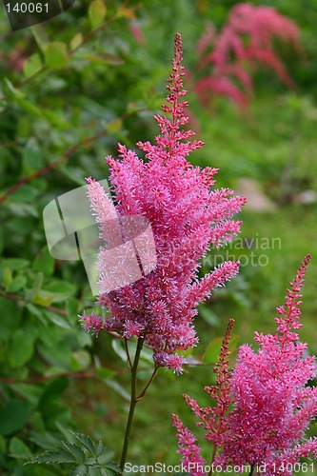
At full length, the dense pink florets @ (170,228) measures close to two hundred eight millimetres.
The physical width of the green flower stem @ (131,402) comes out to three millimetres.
The camera sees the green leaf @ (53,457) at a depth of six hundred ten millimetres.
The dense pink florets @ (170,228) lies at roughly five hundred ninety-three millimetres from the camera.
